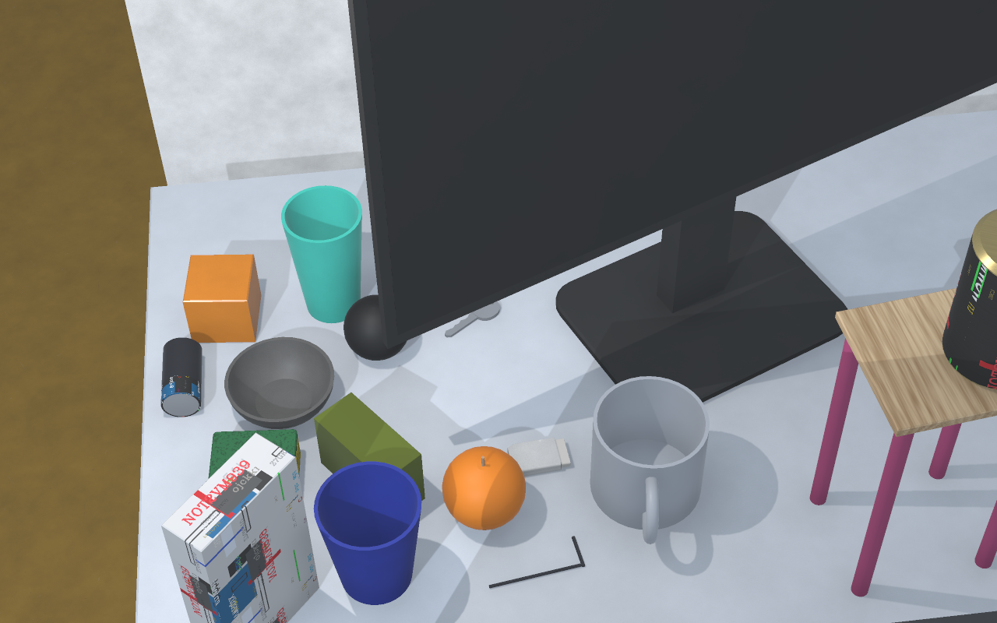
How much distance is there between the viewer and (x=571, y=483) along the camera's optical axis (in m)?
1.315

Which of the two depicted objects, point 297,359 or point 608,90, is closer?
point 608,90

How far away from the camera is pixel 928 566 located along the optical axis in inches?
49.55

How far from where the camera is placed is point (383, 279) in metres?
1.176

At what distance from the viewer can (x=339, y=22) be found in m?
1.625

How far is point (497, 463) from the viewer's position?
1.256 meters

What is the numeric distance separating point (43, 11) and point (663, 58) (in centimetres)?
231.2

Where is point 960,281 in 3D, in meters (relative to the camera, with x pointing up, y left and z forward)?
(0.020, -0.305, 1.071)

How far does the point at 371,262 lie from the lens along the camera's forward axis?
4.861 ft

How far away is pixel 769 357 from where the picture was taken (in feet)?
4.551

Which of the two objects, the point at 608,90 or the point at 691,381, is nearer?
the point at 608,90

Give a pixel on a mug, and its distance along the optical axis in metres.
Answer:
(648,438), 1.337 metres

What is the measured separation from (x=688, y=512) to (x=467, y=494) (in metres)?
0.182

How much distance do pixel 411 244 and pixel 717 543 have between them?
0.347 metres

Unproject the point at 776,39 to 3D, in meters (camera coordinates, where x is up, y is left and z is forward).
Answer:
(0.205, -0.210, 1.225)

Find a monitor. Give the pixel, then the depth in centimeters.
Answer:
(631, 153), 122.6 centimeters

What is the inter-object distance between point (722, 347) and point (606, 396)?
0.170 m

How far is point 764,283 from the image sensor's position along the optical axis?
144.5 cm

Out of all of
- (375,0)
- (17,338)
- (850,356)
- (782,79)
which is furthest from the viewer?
(17,338)
